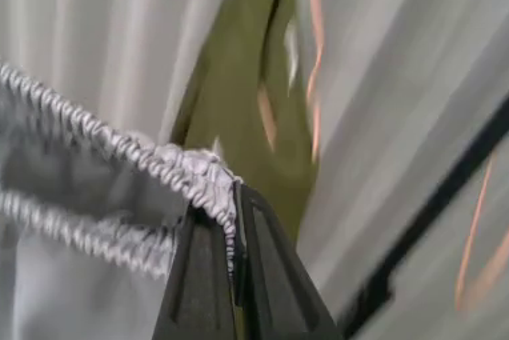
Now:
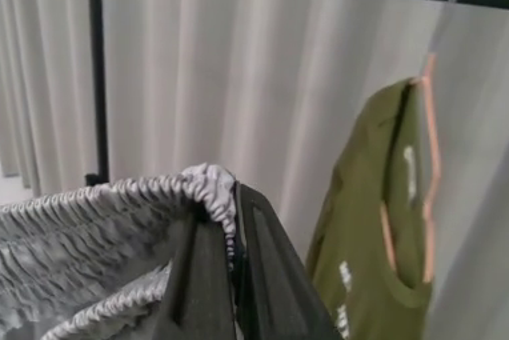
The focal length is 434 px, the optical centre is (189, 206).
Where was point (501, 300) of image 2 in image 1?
[347, 197]
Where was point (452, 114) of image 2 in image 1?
[329, 18]
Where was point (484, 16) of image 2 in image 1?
out of view
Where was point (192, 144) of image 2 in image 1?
[71, 27]
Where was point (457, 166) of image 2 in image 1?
[327, 71]
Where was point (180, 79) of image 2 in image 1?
out of view
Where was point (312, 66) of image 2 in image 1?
out of view
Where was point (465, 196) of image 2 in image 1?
[330, 101]
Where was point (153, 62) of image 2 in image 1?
out of view
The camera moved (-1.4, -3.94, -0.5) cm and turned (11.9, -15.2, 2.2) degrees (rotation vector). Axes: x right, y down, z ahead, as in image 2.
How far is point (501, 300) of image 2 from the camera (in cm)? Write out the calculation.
In image 1: (347, 197)
Lens distortion: too large to triangulate
Depth by eye ≈ 94.8 cm
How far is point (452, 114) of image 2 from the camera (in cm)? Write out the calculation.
In image 1: (329, 18)
Lens distortion: small
Without the rotation = (329, 18) rotated by (-11.9, 15.2, -2.2) degrees = (449, 94)
Shift in y = 94 − 114 = -20 px
Pixels from centre = 94 − 206 = -112 px
Depth = (focal length × move down − pixels from centre × move ahead) / shift = (434 × (-3.94) − (-112) × (-0.5)) / (-20) = (-1709.96 − 56) / (-20) = -1765.96 / (-20) = 88.3 cm
